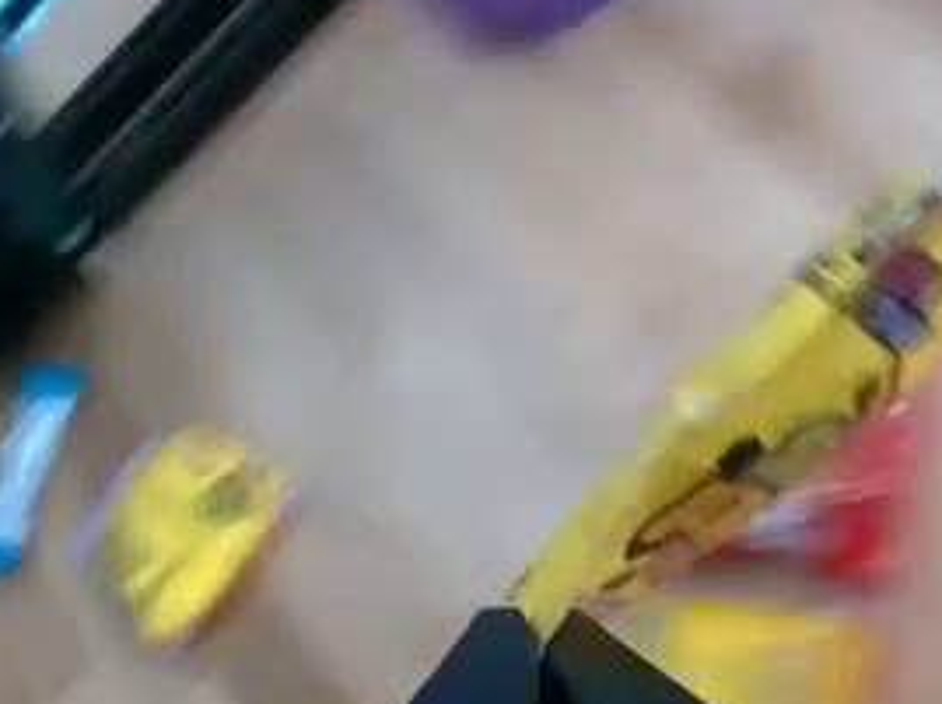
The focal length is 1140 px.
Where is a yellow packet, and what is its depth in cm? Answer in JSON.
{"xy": [197, 502], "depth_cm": 43.0}
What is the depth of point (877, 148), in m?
0.365
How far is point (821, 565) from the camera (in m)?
0.316
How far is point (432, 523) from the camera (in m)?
0.393
